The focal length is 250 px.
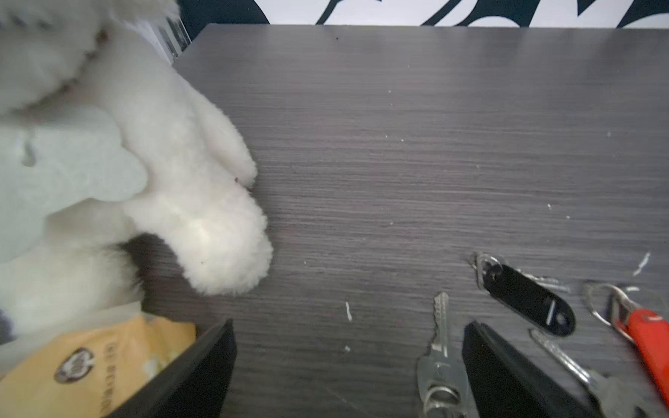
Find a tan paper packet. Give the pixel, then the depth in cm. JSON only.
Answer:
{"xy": [77, 374], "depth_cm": 9.8}

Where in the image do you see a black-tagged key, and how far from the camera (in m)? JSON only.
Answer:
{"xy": [529, 304], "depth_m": 0.140}

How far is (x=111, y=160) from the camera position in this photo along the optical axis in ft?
0.34

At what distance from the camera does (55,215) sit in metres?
0.11

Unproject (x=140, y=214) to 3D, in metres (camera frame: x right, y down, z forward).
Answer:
(-0.092, 0.002, 0.123)

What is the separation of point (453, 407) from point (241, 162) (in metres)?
0.18

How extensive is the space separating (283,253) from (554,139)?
0.25 m

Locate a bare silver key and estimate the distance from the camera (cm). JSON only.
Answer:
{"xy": [440, 354], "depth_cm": 13.1}

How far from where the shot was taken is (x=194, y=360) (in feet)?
0.25

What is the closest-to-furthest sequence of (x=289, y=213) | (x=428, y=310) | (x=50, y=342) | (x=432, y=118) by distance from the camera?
(x=50, y=342), (x=428, y=310), (x=289, y=213), (x=432, y=118)

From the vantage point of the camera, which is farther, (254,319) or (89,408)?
(254,319)

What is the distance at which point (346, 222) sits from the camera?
17.9 cm

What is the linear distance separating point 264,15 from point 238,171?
1.161ft

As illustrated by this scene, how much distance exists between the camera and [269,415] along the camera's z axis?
0.12m

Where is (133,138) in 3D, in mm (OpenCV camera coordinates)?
(-86, -28, 108)

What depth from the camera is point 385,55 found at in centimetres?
31.8

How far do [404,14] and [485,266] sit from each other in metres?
0.39

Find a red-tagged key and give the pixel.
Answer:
[662,354]

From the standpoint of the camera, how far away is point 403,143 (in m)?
0.22

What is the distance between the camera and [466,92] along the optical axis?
0.857 feet

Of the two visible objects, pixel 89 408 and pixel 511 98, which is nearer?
pixel 89 408
